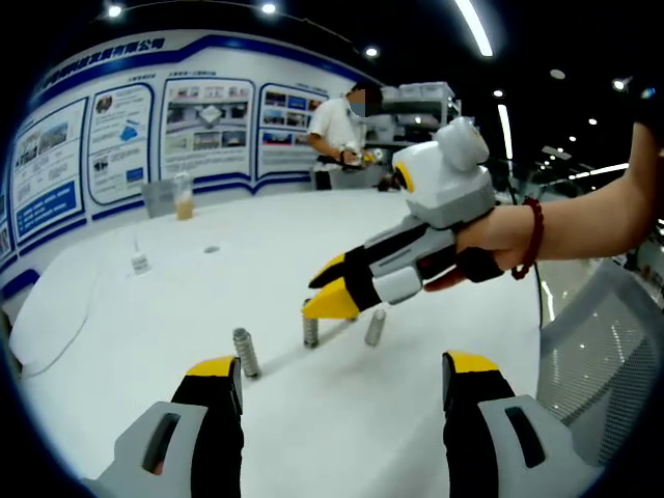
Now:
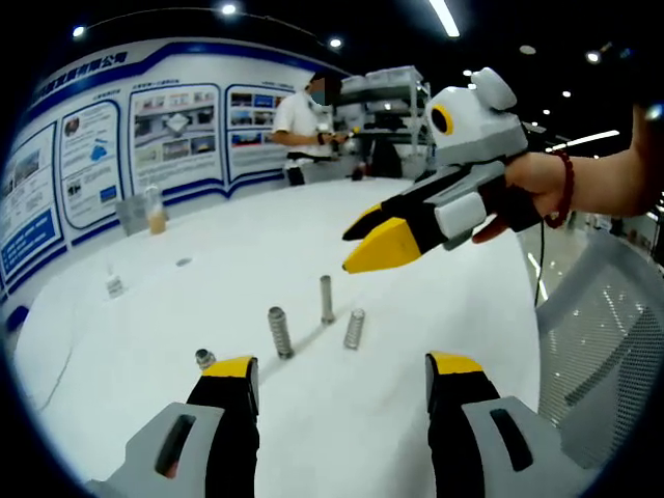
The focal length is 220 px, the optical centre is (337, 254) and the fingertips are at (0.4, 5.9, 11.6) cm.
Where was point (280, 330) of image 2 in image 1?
[310, 320]
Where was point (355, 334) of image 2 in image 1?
[376, 332]
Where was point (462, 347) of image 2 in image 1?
[477, 349]
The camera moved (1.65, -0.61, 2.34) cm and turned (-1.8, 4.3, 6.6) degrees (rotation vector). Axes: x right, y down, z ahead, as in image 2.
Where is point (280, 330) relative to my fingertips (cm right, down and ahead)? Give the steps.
In image 1: (310, 320)
Lens distortion: too large to triangulate
Depth by eye ≈ 18.3 cm
Right of the camera ≈ -5.1 cm
Down from the camera ≈ 6.8 cm
Offset = (right, down, depth) - fingertips = (-5.1, 6.8, 18.3) - (0.4, 5.9, 11.6) = (-5.5, 0.9, 6.7) cm
Between the fingers? no
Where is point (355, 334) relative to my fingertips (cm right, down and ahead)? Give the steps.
In image 1: (376, 332)
Lens distortion: small
Without the rotation = (376, 332) rotated by (1.8, -4.3, -6.6) degrees = (367, 320)
Shift in y = 320 - 334 = -14 px
Pixels from centre = 320 - 254 = 66 px
Depth = (focal length · move down - pixels from centre · move ahead) / shift = (220 · (-0.61) - 66 · 2.34) / (-14) = (-134.2 - 154.44) / (-14) = -288.64 / (-14) = 20.6 cm
Right of the camera ≈ 1.8 cm
Down from the camera ≈ 7.9 cm
Offset = (right, down, depth) - fingertips = (1.8, 7.9, 20.6) - (0.4, 5.9, 11.6) = (1.4, 2.0, 9.0) cm
Between the fingers? no
